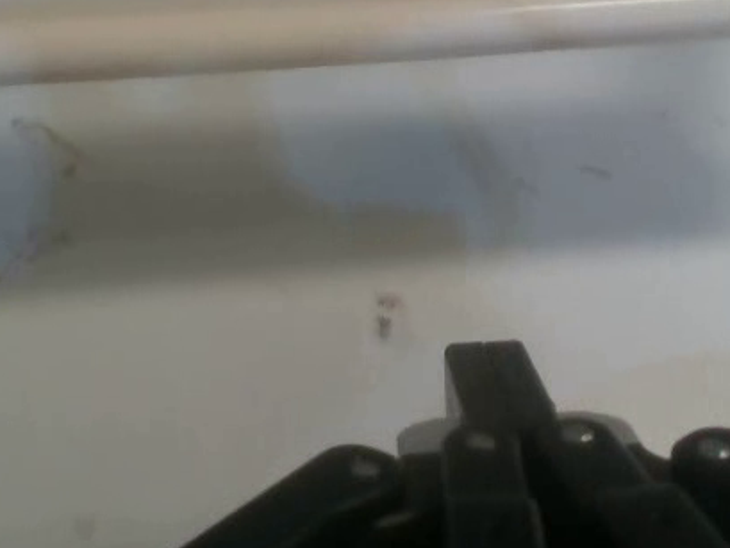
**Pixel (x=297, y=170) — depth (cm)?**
35.6

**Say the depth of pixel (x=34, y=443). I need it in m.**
0.312

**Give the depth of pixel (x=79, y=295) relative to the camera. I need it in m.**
0.331

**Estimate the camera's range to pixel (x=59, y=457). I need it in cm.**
31.1

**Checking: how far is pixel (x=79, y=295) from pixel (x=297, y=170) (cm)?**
8.2

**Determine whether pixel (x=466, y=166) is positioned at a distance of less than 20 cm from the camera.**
no

